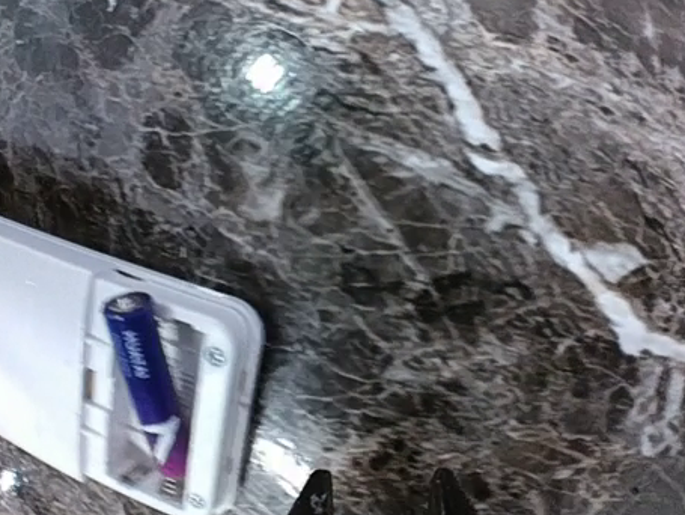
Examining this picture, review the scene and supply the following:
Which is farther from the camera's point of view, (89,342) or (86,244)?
(86,244)

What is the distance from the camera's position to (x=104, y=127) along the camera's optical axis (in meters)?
0.120

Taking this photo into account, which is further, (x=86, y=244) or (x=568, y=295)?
(x=86, y=244)

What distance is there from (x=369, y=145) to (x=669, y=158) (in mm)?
66

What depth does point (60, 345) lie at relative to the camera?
10.2 centimetres

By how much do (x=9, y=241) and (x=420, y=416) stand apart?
0.101m

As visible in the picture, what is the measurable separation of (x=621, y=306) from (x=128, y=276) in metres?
0.104

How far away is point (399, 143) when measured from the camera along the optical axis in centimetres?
10.5

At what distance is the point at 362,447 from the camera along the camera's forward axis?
0.109m

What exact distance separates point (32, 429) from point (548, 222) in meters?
0.129

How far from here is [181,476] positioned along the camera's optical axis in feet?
0.336

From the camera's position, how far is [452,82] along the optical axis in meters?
0.103

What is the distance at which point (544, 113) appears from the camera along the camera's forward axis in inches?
3.91

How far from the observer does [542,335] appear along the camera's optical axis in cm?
10.1

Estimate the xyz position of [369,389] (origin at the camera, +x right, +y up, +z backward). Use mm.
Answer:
(6, -28, -109)

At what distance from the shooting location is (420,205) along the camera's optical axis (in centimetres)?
10.5

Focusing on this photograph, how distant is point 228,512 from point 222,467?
2.3 centimetres

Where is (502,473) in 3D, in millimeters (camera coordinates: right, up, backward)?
(34, -48, -104)

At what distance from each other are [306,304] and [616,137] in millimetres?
76

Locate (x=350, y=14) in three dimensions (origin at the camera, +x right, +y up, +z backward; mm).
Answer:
(1, 54, -106)
